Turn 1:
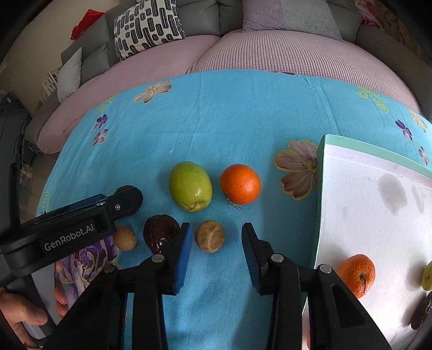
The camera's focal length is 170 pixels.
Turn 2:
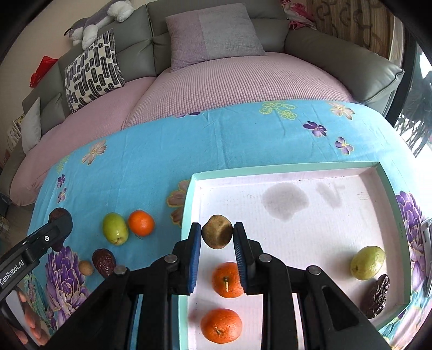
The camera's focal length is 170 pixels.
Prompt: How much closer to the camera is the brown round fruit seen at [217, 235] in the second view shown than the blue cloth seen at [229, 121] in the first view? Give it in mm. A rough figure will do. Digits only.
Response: 82

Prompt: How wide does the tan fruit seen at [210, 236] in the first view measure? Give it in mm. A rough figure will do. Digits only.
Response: 24

